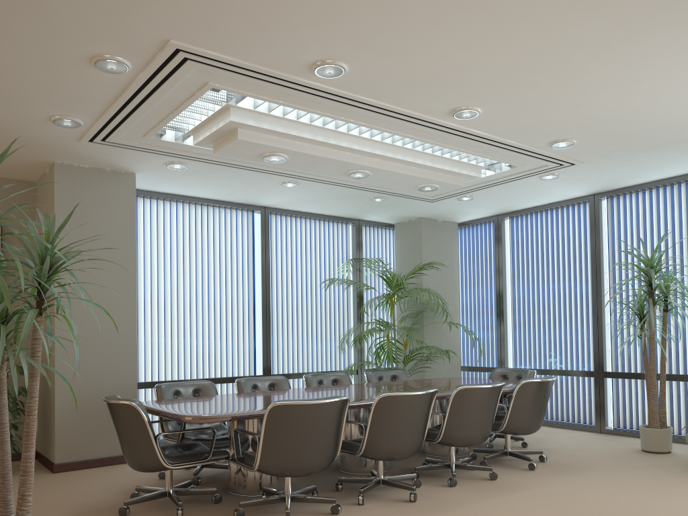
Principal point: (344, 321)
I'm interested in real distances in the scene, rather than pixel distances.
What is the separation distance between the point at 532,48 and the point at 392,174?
226 centimetres

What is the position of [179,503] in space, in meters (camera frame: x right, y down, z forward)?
(-1.17, 1.30, 4.21)

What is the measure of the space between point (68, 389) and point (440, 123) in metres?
4.30

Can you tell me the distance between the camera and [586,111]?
4747mm

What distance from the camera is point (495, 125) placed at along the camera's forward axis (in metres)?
5.03

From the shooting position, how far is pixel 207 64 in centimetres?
380

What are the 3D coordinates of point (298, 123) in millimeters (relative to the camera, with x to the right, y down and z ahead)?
(-376, -1633, 4910)

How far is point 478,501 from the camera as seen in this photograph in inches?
178

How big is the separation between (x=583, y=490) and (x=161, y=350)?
16.0 ft

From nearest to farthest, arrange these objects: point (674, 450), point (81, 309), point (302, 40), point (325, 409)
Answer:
point (302, 40), point (325, 409), point (81, 309), point (674, 450)

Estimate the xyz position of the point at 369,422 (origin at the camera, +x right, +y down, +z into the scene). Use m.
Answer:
(0.19, 0.76, 4.42)

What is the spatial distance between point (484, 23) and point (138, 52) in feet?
6.85

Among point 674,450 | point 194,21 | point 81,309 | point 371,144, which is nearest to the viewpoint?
point 194,21

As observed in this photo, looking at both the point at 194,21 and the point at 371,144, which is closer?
the point at 194,21

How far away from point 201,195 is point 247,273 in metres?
1.22

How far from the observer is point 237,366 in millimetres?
7825

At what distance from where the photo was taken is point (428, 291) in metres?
7.70

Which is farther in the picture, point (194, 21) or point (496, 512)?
point (496, 512)

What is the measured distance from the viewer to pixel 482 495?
4.68 m

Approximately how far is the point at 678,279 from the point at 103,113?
19.0ft

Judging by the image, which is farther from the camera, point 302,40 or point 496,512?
point 496,512

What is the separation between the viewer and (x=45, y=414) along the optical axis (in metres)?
6.11

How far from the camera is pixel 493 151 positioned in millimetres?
5734
